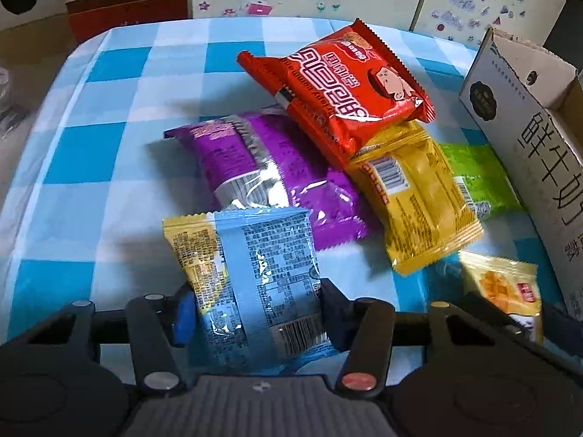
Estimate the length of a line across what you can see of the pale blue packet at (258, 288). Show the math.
Real size ≈ 5.1 cm
Edges: (196, 300), (319, 277)
Size in the image = √((319 − 196)² + (300 − 277)²) = 125 px
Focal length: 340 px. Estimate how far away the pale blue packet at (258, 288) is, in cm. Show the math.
Depth = focal length × real size ÷ size in the image = 340 × 5.1 ÷ 125 = 13.9 cm
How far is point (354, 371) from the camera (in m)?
0.06
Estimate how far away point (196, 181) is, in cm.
20.1
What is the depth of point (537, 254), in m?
0.18
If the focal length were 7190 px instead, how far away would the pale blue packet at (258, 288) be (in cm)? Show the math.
Depth = focal length × real size ÷ size in the image = 7190 × 5.1 ÷ 125 = 293.4 cm
